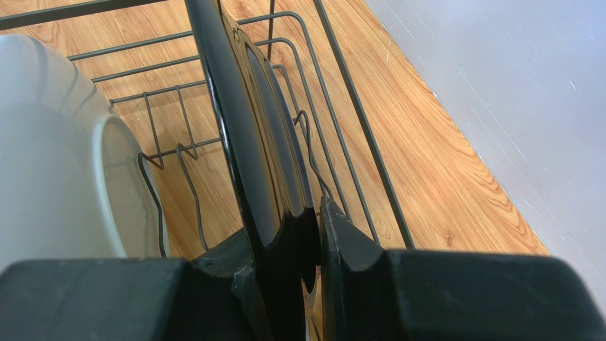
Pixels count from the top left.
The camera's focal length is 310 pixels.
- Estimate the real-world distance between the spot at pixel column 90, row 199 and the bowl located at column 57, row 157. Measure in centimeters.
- That's roughly 1.8 cm.
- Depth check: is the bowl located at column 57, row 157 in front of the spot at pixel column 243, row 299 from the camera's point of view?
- no
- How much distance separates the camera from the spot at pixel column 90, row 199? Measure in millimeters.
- Close to 113 mm.
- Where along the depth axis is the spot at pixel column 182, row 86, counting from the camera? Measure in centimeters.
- The camera is 31.3 cm from the spot at pixel column 182, row 86.
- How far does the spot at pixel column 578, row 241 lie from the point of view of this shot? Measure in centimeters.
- The spot at pixel column 578, row 241 sits about 29.4 cm away.
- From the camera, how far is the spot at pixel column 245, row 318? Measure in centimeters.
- 6.7 cm, roughly.
